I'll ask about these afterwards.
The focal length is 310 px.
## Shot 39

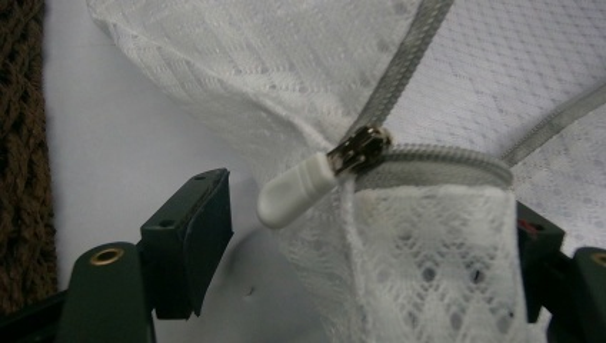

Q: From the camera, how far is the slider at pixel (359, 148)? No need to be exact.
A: about 5 centimeters
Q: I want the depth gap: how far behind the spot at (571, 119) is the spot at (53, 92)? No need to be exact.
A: about 4 centimeters
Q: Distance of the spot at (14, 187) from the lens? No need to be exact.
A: about 10 centimeters
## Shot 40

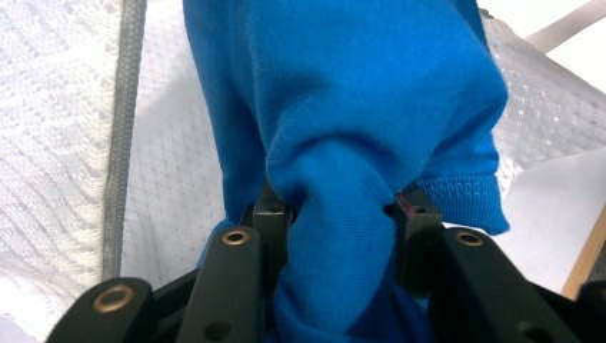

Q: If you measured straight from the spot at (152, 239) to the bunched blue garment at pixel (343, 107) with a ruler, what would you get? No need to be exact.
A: about 13 centimeters
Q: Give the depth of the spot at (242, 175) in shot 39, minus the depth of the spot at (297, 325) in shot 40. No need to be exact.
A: 5 centimeters
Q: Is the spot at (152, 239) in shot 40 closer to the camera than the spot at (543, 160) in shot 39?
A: no
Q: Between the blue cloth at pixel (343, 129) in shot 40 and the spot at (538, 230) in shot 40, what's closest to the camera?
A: the blue cloth at pixel (343, 129) in shot 40
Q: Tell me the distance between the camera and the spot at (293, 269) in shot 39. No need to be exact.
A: about 10 centimeters
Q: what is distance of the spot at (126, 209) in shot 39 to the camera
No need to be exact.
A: about 11 centimeters
